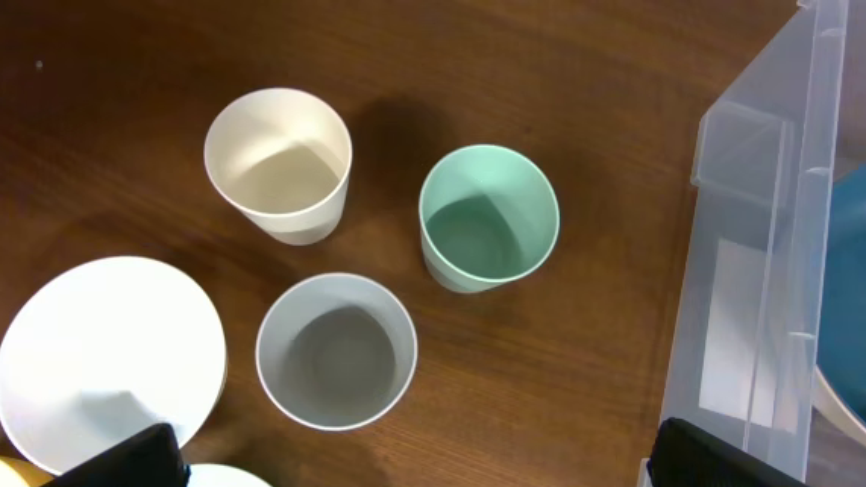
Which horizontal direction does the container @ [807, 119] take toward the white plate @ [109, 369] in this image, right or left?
left
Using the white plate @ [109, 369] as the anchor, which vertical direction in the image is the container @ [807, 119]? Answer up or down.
up
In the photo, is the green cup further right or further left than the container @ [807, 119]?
left
